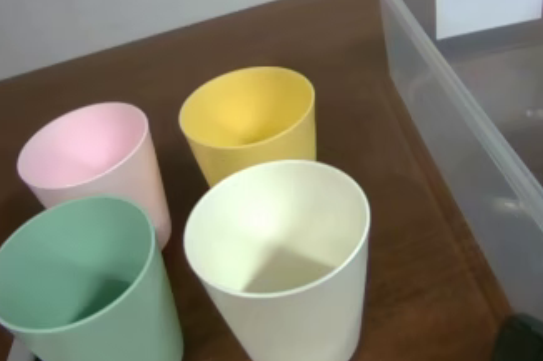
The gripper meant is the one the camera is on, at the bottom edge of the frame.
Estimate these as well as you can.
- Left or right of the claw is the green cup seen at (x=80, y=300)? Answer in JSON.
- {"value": "left"}
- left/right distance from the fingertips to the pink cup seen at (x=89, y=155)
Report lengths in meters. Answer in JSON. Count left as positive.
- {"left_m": 0.096}
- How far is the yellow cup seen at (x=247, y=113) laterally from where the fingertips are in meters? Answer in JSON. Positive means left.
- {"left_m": -0.004}
